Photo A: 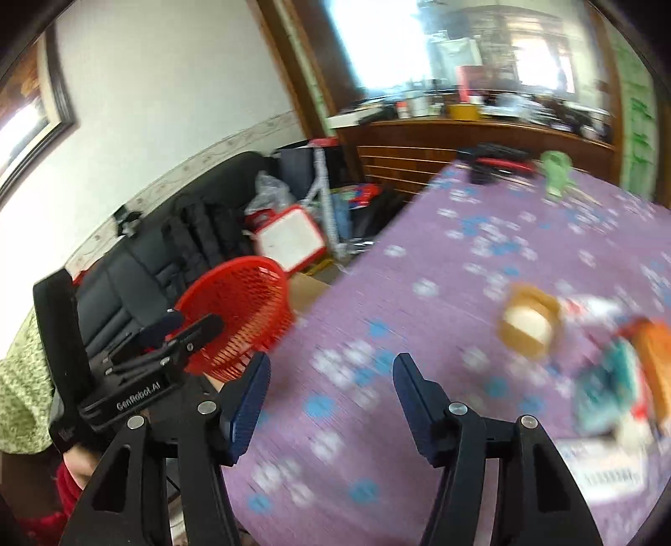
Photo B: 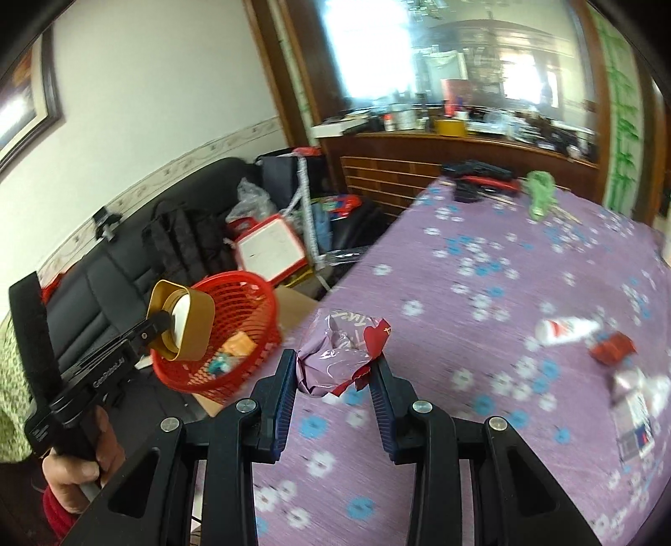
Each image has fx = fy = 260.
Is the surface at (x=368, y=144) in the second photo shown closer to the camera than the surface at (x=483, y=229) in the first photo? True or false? false
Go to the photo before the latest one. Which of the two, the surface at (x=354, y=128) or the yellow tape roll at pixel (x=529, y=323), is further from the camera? surface at (x=354, y=128)
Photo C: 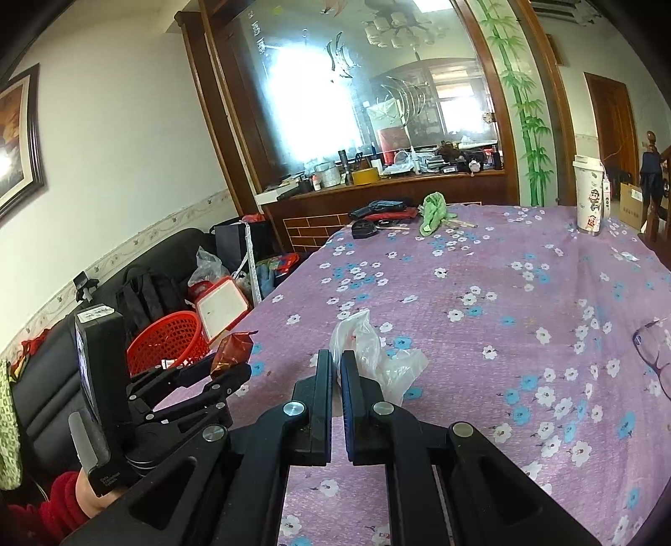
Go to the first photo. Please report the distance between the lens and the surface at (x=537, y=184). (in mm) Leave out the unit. 386
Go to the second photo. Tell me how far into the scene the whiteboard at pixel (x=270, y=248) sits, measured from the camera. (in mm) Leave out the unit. 883
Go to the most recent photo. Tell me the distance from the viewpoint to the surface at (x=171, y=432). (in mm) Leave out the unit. 123
